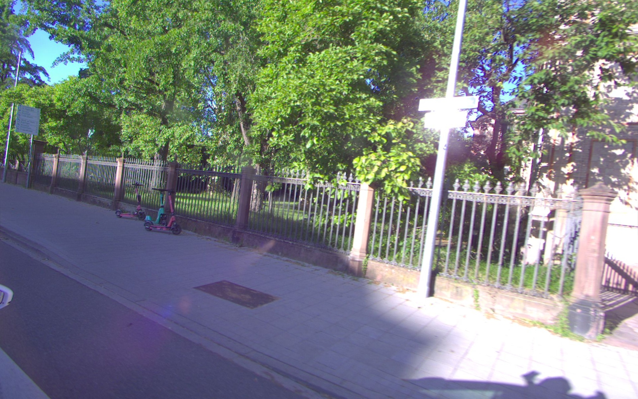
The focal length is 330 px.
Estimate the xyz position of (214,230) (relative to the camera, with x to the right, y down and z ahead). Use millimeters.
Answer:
(-3074, 608, 9476)

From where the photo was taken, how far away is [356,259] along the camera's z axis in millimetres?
6649

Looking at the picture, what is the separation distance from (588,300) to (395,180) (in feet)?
10.7

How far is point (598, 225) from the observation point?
455cm

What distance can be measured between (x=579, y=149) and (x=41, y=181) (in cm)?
2514

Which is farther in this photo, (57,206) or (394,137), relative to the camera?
(57,206)

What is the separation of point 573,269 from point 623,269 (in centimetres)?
397

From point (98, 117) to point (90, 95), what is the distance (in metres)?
8.42

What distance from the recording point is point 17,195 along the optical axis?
15362mm

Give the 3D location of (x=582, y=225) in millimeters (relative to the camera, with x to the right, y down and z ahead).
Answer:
(4383, 273, 5495)

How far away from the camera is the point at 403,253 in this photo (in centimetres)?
705

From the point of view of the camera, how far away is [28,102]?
2185cm

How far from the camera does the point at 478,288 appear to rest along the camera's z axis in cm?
541

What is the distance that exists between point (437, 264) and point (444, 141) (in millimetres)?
2124

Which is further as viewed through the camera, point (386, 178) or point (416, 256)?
point (416, 256)

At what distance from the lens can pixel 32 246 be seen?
6462 millimetres

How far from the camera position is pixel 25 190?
18.3 metres

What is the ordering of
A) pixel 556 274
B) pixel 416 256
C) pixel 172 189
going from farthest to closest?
pixel 172 189 > pixel 416 256 > pixel 556 274

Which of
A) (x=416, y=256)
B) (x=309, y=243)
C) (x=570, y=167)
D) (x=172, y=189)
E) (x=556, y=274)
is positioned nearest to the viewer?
(x=556, y=274)

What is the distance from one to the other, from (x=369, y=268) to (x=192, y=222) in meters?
6.13

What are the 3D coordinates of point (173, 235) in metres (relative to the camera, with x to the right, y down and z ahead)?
(-4.08, 0.73, 9.13)

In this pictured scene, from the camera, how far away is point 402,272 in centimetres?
619

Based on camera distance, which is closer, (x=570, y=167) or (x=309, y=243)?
(x=309, y=243)
